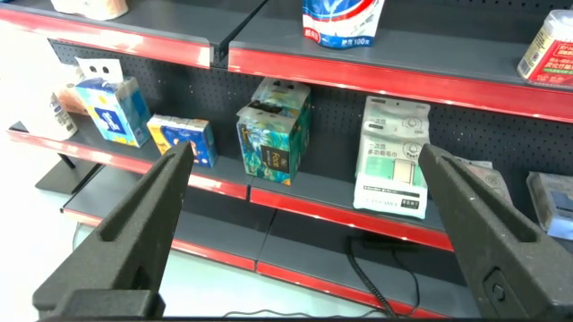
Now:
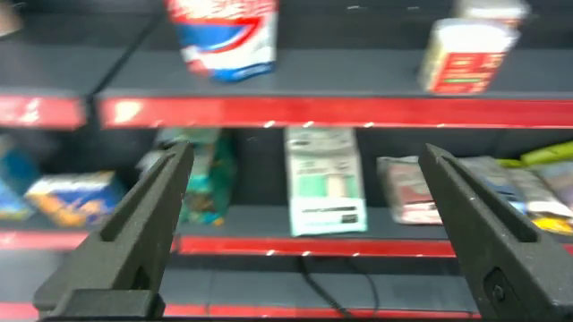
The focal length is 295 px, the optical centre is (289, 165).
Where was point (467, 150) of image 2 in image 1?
[552, 165]
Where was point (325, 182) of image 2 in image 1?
[392, 165]
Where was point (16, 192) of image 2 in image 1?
[133, 125]
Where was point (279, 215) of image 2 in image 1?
[343, 188]
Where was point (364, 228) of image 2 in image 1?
[423, 216]
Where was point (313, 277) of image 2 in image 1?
[358, 261]
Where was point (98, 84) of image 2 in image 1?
[227, 36]
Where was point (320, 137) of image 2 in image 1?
[395, 124]
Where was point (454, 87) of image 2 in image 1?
[553, 77]
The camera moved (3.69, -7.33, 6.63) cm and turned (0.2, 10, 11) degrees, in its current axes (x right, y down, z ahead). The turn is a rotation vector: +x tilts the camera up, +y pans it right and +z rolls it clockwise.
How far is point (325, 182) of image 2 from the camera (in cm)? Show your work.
In image 1: (392, 165)
Lens distortion: small
Corrected for the turn = (392, 165) rotated by (-0.2, -10, -11) degrees = (336, 152)
Shift in y = 152 - 182 = -30 px
Pixels from centre = 152 - 165 = -13 px
Depth = (focal length * move down - pixels from centre * move ahead) / shift = (295 * (-7.33) - (-13) * 6.63) / (-30) = (-2162.35 - (-86.19)) / (-30) = -2076.16 / (-30) = 69.2 cm
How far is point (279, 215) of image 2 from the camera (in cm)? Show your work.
In image 1: (343, 188)
Lens distortion: small
Corrected for the turn = (343, 188) rotated by (-0.2, -10, -11) degrees = (295, 183)
Shift in y = 183 - 215 = -32 px
Pixels from centre = 183 - 165 = 18 px
Depth = (focal length * move down - pixels from centre * move ahead) / shift = (295 * (-7.33) - 18 * 6.63) / (-32) = (-2162.35 - 119.34) / (-32) = -2281.69 / (-32) = 71.3 cm
